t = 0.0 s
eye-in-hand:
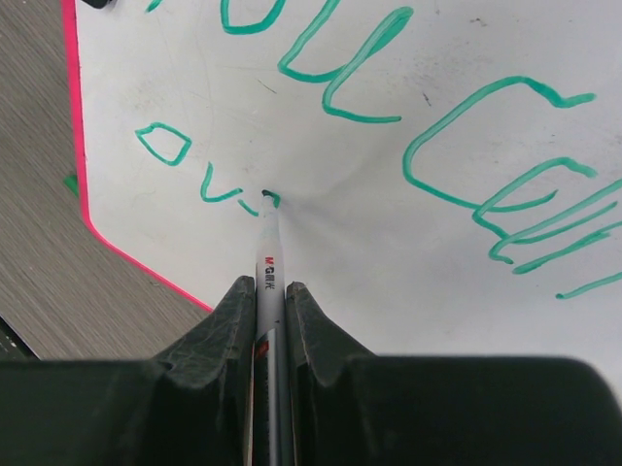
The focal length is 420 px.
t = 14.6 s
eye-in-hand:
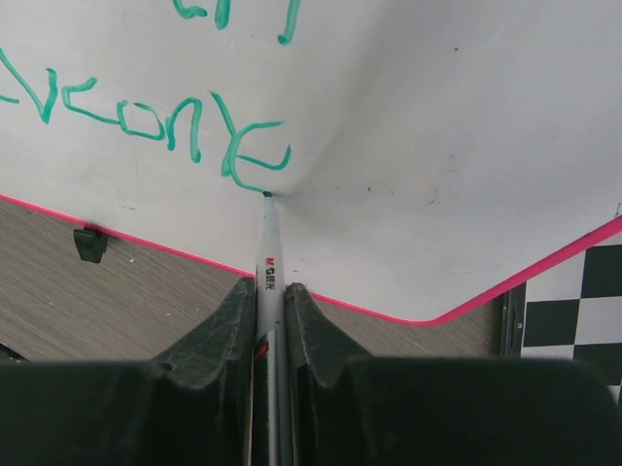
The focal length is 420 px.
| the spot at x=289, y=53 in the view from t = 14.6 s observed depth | 5 in |
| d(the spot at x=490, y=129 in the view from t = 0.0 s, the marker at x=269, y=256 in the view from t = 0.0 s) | 3 in |
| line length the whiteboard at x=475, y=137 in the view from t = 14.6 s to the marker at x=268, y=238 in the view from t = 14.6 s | 3 in |
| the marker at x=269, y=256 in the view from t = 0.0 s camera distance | 6 in |
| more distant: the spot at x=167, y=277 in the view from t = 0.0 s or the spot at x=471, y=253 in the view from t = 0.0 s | The spot at x=167, y=277 in the view from t = 0.0 s |
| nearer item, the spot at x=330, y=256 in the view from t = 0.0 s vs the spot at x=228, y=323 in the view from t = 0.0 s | The spot at x=228, y=323 in the view from t = 0.0 s |
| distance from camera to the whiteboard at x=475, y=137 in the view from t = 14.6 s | 5 in |
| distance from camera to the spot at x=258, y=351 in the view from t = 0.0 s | 4 in |
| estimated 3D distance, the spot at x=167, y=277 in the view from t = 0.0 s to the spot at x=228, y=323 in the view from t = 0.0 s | 8 in |
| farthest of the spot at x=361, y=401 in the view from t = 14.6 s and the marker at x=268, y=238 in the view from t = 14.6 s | The marker at x=268, y=238 in the view from t = 14.6 s |
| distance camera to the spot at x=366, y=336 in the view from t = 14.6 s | 13 in |
